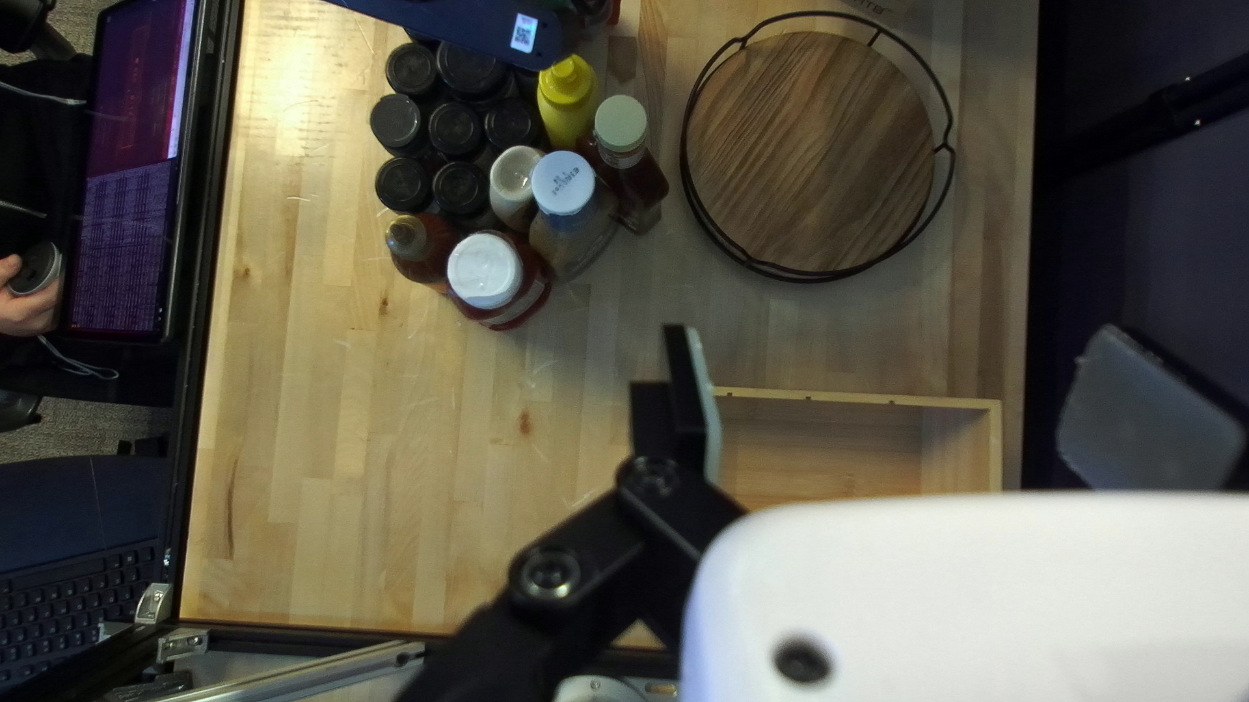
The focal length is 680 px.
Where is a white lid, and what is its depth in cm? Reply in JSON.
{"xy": [483, 264], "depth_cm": 49.3}
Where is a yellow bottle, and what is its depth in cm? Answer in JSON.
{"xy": [566, 81], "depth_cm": 50.4}
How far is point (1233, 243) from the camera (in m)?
0.620
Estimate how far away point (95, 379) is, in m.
1.002
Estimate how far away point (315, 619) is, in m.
0.628
